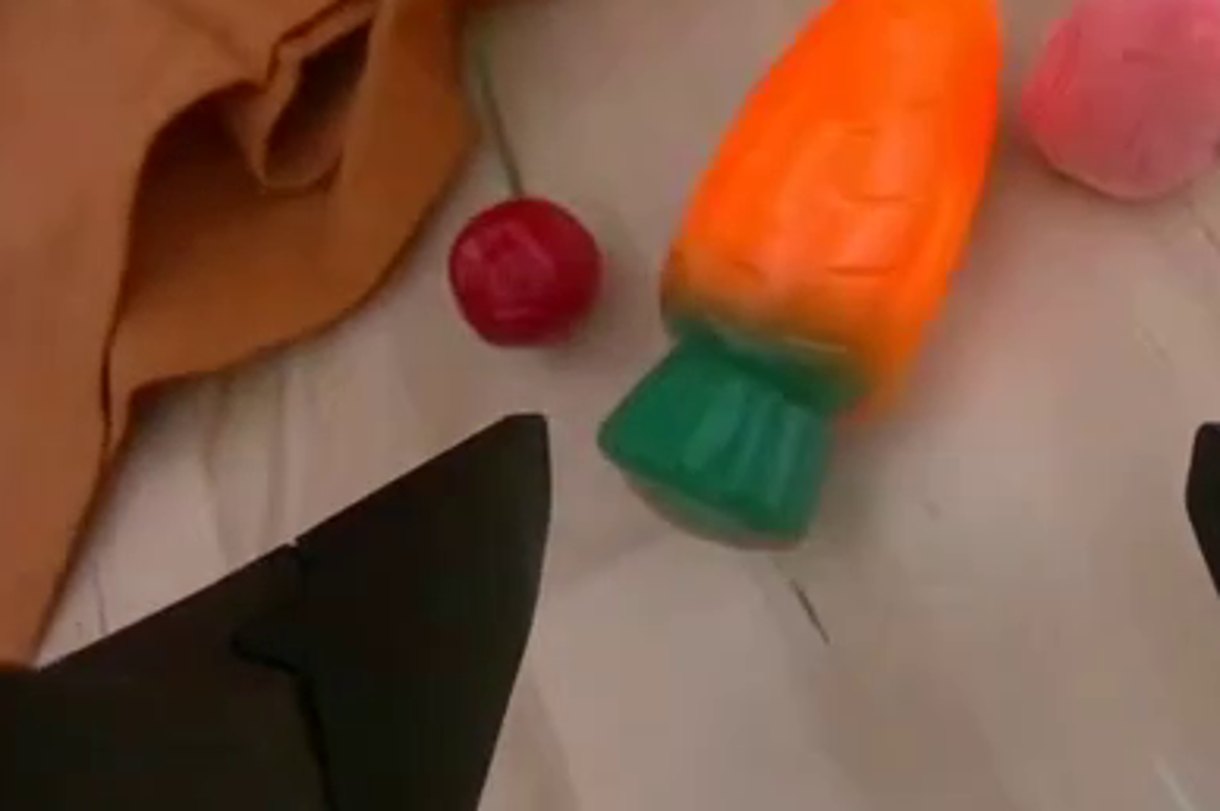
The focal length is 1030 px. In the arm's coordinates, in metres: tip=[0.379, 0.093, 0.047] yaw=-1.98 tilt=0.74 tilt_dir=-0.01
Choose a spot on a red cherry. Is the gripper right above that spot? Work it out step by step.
Red cherry: at (526, 268)
Where the gripper would land: (939, 511)
Offset right in the image ~ -0.059 m
Offset up in the image ~ 0.038 m
Image right, in the arm's axes = (cos(yaw), sin(yaw)) = (cos(-1.98), sin(-1.98)) = (-0.398, -0.917)
Image up, in the arm's axes = (-sin(yaw), cos(yaw)) = (0.917, -0.398)
Move = offset right * image right + offset up * image up = -0.059 * (-0.398, -0.917) + 0.038 * (0.917, -0.398) = (0.058, 0.039) m
Goal = tip + move = (0.379, 0.093) + (0.058, 0.039) = (0.437, 0.132) m
Length of the move = sqrt(0.058**2 + 0.039**2) = 0.070 m
Lined up (within 0.02 m)? 0.070 >= 0.02, so no
